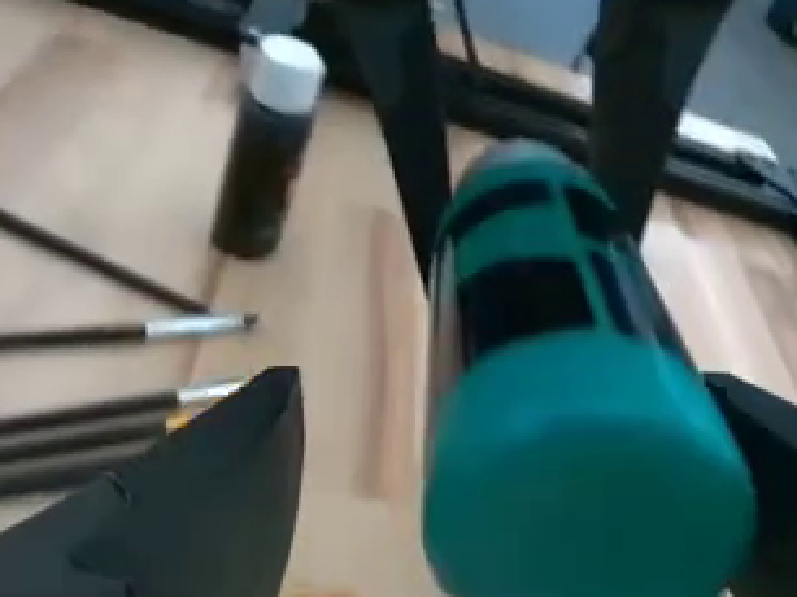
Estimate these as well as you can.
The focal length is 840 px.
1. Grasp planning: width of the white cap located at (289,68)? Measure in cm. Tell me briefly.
The width across the white cap located at (289,68) works out to 2.8 cm.
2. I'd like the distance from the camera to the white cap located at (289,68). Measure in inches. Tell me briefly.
The estimated depth of the white cap located at (289,68) from the camera is 13.3 in.
